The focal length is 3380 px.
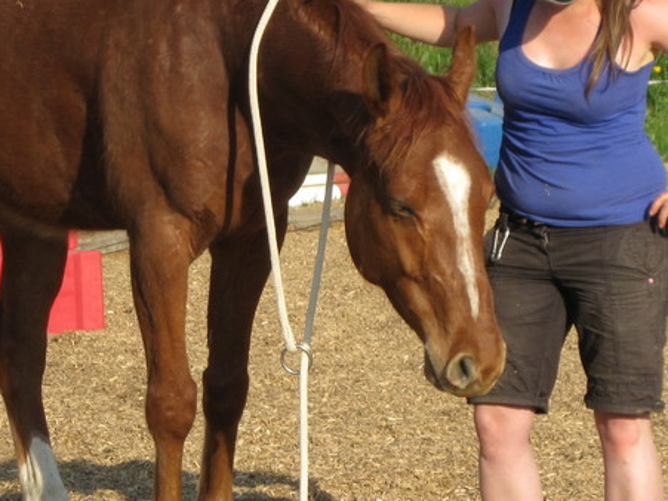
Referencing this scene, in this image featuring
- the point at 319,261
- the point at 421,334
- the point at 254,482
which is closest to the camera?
the point at 421,334

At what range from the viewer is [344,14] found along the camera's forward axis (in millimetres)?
7964

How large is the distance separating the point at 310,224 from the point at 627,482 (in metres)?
8.93

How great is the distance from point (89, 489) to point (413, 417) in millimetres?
1428

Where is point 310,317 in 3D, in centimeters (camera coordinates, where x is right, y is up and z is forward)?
(-6, -17, 841)

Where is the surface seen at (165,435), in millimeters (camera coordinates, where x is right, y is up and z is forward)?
(-427, -467, 8583)

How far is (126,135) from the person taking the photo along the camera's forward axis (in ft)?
27.5

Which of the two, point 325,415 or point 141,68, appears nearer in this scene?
point 141,68

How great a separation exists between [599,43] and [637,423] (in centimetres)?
93

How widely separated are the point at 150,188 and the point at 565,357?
502cm

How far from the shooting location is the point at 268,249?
8.52m

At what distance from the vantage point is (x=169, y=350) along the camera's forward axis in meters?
8.52

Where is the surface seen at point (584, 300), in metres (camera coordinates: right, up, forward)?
(0.59, -0.12, 7.90)

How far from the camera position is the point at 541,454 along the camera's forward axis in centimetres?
1090

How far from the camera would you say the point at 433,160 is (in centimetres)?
722

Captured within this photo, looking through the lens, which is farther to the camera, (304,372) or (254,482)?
(254,482)

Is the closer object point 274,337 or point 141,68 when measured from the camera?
point 141,68

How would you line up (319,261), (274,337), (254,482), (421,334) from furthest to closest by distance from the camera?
(274,337), (254,482), (319,261), (421,334)

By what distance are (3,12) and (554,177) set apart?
211 cm

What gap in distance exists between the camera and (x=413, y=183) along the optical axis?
7.20m

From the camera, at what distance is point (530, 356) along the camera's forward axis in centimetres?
795

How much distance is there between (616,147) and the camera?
7835mm

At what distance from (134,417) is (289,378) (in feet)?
2.91
